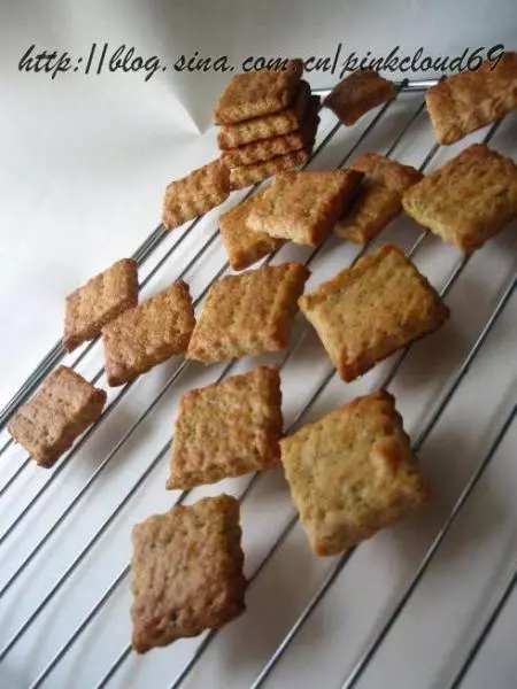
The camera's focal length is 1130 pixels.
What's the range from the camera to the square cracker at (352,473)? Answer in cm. 33.9 cm
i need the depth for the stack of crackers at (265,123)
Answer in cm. 43.0 cm
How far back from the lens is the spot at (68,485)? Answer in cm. 40.7 cm
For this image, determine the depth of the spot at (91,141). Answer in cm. 50.6 cm
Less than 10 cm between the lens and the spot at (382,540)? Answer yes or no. no
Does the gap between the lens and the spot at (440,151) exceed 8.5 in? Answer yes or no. yes
